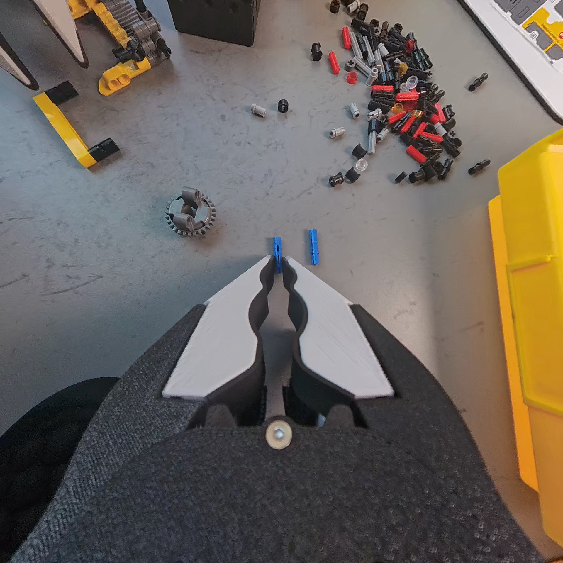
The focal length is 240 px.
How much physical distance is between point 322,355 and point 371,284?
0.100 meters

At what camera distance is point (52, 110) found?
14.8 centimetres

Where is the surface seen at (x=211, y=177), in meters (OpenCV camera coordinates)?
(-0.048, -0.071, 0.160)

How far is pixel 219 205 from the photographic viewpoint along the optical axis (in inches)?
6.21

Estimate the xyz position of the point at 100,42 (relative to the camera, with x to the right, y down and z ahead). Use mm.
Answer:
(-127, -168, 166)

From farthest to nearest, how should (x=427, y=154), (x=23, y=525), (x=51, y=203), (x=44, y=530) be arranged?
(x=427, y=154), (x=51, y=203), (x=23, y=525), (x=44, y=530)

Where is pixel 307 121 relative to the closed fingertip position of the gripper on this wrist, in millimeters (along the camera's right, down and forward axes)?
(19, -102, 20)

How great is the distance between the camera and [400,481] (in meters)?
0.045

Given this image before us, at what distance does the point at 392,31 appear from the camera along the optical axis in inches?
7.24

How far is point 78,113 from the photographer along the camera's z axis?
157 millimetres

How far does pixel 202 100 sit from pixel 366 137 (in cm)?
12.1

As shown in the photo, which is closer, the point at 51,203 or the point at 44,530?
the point at 44,530

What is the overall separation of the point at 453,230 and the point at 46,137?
283mm

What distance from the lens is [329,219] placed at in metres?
0.164

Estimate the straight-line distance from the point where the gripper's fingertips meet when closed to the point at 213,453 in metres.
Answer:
0.116

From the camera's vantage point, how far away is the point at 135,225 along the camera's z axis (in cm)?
15.0

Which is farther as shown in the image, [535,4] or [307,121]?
[535,4]

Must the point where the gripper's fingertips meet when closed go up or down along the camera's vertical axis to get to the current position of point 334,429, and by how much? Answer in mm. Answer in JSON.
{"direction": "down", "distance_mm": 47}

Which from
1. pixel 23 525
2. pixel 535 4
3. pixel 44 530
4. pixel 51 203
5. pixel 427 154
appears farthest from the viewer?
pixel 535 4

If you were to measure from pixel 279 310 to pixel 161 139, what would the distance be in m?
0.141

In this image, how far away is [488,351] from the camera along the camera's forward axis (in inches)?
6.31

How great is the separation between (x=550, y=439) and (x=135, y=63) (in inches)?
12.91

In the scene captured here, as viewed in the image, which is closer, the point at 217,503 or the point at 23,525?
the point at 217,503

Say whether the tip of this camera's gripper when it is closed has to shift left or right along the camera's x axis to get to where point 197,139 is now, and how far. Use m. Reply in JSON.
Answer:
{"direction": "left", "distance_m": 0.058}

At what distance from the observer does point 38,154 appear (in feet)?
0.494

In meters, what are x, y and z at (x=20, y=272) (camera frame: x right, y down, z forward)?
(-0.155, -0.005, 0.140)

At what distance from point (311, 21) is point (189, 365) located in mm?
261
